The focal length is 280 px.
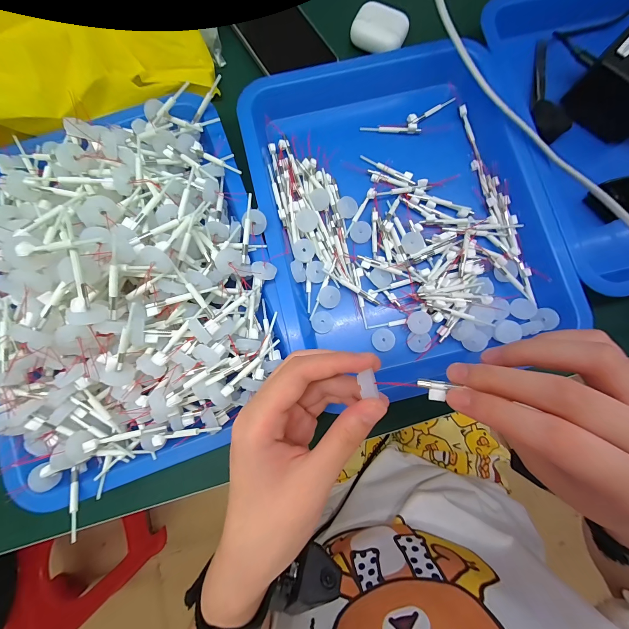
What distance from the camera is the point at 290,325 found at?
0.240 metres

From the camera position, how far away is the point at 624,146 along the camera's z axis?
0.962 ft

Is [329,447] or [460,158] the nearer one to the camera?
[329,447]

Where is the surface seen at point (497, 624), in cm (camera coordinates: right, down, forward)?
(13.9, 23.5, 21.1)

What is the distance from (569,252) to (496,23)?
0.245 m

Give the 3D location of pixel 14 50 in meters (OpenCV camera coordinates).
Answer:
(-0.255, -0.224, 0.237)

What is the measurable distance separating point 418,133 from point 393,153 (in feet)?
0.119

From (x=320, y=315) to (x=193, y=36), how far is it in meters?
0.305

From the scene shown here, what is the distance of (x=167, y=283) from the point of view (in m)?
0.212

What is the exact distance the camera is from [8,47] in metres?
0.235

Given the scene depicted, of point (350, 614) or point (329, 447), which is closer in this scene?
point (329, 447)

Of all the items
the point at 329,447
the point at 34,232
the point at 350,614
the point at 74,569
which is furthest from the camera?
the point at 74,569

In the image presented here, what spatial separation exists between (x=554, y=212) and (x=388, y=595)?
375 mm

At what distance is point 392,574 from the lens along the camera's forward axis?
26.3 cm

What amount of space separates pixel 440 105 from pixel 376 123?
0.071 metres

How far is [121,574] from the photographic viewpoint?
2.320 ft

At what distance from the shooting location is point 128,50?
0.909ft

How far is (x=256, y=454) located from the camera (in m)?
0.141

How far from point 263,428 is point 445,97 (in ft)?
1.225

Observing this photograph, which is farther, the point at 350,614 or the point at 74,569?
the point at 74,569

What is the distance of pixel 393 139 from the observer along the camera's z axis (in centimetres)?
29.7

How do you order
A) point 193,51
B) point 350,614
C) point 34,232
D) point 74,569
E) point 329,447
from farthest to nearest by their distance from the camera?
point 74,569 > point 193,51 > point 350,614 > point 34,232 > point 329,447

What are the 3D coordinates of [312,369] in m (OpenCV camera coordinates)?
(-0.001, 0.029, 0.148)
